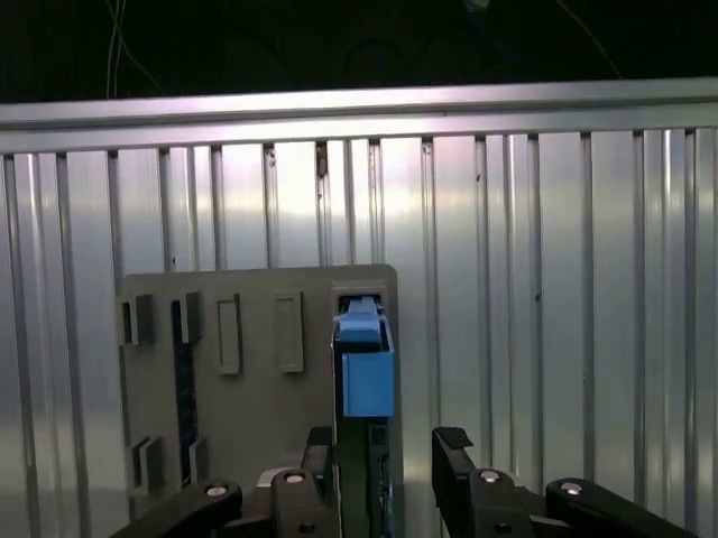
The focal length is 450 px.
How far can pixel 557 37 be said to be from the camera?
1034mm

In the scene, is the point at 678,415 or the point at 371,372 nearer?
the point at 371,372

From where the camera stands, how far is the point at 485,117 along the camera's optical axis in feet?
1.096

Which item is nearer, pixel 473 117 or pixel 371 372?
pixel 371 372

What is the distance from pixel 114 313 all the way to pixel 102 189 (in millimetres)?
95

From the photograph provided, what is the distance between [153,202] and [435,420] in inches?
10.83

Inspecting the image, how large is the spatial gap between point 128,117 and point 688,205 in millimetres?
434

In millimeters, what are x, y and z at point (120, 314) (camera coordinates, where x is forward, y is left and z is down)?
(312, 166, 28)

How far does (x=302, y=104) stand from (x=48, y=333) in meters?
0.265

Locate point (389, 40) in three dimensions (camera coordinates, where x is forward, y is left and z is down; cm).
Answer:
(103.2, -7.8, -54.4)

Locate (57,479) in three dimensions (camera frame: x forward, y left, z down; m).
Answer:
(0.349, 0.237, 0.163)

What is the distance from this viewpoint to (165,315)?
0.332m

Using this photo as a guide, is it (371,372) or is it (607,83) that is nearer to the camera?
(371,372)

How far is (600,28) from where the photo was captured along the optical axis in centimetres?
103.5

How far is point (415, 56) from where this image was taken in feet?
3.365

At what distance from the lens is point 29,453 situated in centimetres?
34.9

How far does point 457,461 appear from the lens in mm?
129

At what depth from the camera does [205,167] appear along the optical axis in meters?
0.338

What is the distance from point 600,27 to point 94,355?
4.016ft

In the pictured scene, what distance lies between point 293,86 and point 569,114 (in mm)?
807

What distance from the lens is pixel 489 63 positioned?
102.7 centimetres
